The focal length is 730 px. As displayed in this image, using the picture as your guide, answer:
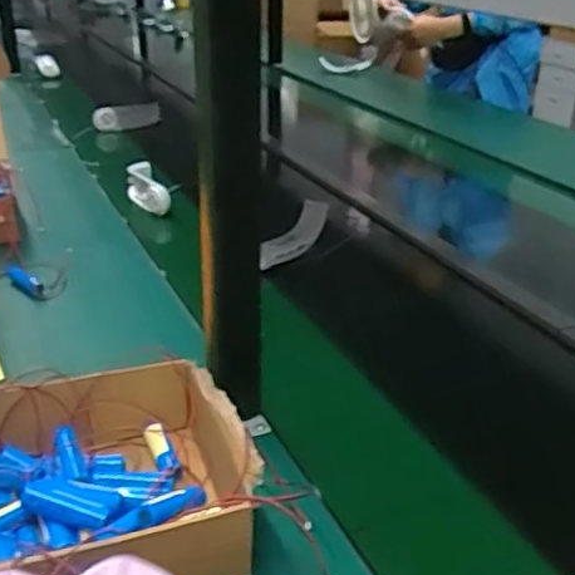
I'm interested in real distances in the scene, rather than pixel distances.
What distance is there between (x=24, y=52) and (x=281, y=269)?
2027 millimetres

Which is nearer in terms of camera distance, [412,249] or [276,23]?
[412,249]

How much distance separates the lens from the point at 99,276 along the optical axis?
3.272 feet

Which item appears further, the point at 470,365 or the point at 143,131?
the point at 143,131

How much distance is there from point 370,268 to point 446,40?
133.5 centimetres

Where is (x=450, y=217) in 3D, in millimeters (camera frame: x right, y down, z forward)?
(496, -212, 2200)

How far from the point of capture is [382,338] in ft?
3.872

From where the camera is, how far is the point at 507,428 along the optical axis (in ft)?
3.966

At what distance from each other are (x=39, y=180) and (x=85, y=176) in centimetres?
10.7

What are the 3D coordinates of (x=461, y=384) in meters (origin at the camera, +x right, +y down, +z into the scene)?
(0.292, 0.163, 1.202)

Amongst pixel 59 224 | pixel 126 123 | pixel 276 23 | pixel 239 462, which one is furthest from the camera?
pixel 276 23

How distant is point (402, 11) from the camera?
2.112m

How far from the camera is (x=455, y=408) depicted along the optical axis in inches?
48.06

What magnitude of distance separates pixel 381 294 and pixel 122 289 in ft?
1.332

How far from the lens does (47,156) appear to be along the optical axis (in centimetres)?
151.0

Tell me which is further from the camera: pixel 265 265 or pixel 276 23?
pixel 276 23

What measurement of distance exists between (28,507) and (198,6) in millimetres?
409

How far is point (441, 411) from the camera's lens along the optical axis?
122.4 centimetres

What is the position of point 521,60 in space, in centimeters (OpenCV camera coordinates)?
(74.3, -71.8, 229.4)

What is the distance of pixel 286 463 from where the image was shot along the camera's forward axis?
693 mm

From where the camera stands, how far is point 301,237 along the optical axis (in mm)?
1121

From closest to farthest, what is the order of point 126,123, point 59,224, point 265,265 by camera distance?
point 265,265
point 59,224
point 126,123

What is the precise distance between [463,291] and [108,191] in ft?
2.168
